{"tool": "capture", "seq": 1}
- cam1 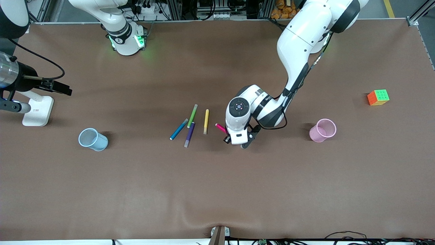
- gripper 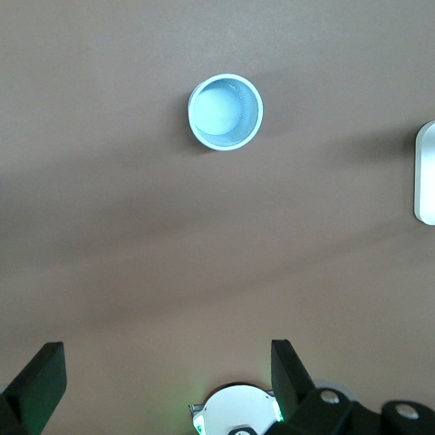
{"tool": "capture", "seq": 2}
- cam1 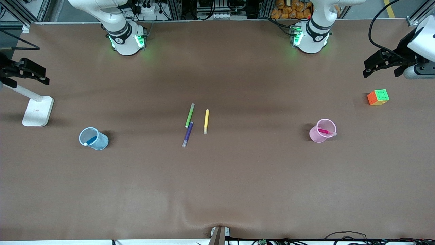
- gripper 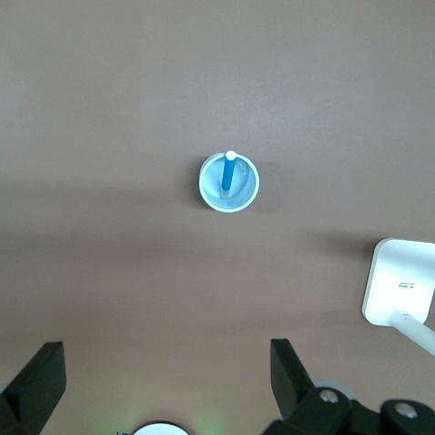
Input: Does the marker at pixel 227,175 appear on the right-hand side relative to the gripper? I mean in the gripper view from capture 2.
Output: Yes.
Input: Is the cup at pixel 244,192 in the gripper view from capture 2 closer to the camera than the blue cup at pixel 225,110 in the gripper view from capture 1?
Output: No.
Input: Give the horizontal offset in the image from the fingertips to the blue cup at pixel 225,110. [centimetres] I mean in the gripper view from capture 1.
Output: 6 right
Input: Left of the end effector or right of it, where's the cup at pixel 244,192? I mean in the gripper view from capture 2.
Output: right
